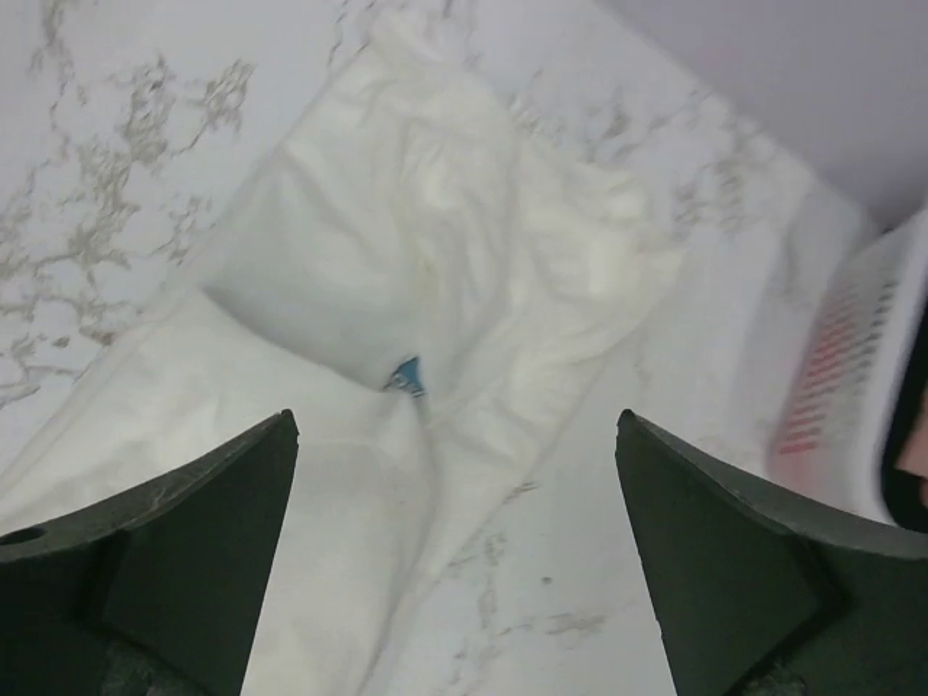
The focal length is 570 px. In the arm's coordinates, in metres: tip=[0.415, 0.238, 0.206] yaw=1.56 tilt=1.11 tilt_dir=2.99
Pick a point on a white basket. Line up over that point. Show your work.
White basket: at (827, 456)
Where the gripper would land: (369, 455)
Error right in the image ~ 0.259 m
Error up in the image ~ -0.002 m
Image right, in the arm's axes = (cos(yaw), sin(yaw)) = (cos(1.56), sin(1.56)) = (0.011, 1.000)
Image up, in the arm's axes = (-sin(yaw), cos(yaw)) = (-1.000, 0.011)
Move = error right * image right + error up * image up = 0.259 * (0.011, 1.000) + (-0.002) * (-1.000, 0.011) = (0.005, 0.259) m
New position = tip + move = (0.415, 0.238) + (0.005, 0.259) = (0.420, 0.497) m
Distance to move = sqrt(0.005**2 + 0.259**2) = 0.259 m
Already lined up (within 0.02 m)? 0.259 >= 0.02, so no
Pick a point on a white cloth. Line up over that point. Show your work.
White cloth: at (411, 225)
Where the gripper would land: (369, 455)
Error right in the image ~ 0.023 m
Error up in the image ~ 0.144 m
Image right, in the arm's axes = (cos(yaw), sin(yaw)) = (cos(1.56), sin(1.56)) = (0.011, 1.000)
Image up, in the arm's axes = (-sin(yaw), cos(yaw)) = (-1.000, 0.011)
Move = error right * image right + error up * image up = 0.023 * (0.011, 1.000) + 0.144 * (-1.000, 0.011) = (-0.144, 0.025) m
New position = tip + move = (0.415, 0.238) + (-0.144, 0.025) = (0.271, 0.263) m
Distance to move = sqrt((-0.144)**2 + 0.025**2) = 0.146 m
Already lined up (within 0.02 m)? 0.146 >= 0.02, so no
